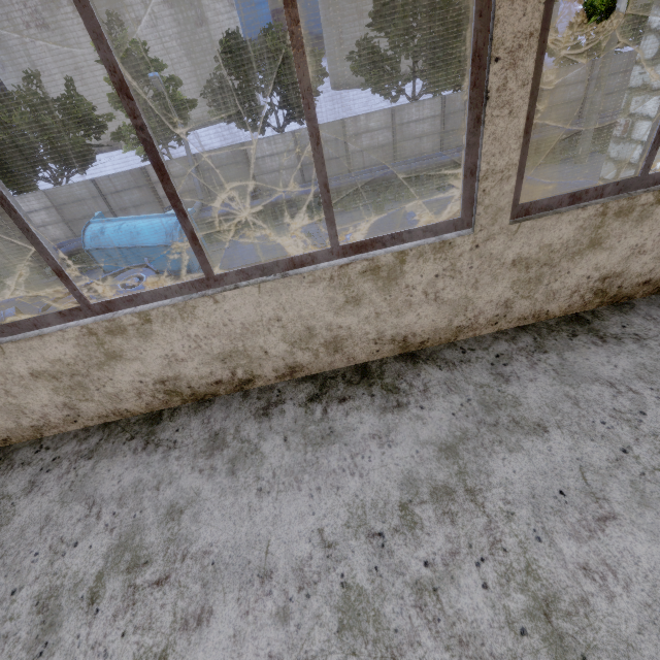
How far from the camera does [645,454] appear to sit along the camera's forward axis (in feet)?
5.14

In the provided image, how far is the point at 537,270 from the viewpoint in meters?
2.09

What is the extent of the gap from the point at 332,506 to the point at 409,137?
73.4 ft

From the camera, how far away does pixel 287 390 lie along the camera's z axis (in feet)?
7.53

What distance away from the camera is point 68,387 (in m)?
2.13

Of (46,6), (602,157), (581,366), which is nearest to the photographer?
(581,366)

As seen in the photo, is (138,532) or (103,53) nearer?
(103,53)

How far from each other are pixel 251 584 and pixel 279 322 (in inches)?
51.7

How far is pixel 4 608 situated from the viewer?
156 centimetres

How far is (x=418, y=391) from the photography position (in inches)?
82.1

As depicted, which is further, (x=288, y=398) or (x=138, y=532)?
(x=288, y=398)

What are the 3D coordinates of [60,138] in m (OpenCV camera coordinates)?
(-16.48, -11.69, 20.17)

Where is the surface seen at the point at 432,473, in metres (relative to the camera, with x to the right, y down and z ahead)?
(0.52, 0.73, 1.68)

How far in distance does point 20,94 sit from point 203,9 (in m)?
71.4

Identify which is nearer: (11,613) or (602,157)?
(11,613)

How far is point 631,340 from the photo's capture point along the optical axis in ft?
6.84

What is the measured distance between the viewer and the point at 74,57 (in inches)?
2381

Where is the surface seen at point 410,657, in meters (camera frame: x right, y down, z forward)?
(0.29, 1.18, 1.19)

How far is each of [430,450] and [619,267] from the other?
1762 mm

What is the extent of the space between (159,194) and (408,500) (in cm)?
2275

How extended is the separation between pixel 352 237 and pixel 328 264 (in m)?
13.8

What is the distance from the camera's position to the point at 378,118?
18859 millimetres

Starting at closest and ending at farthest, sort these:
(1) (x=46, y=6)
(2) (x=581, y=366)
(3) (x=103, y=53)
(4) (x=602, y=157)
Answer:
(3) (x=103, y=53) < (2) (x=581, y=366) < (4) (x=602, y=157) < (1) (x=46, y=6)
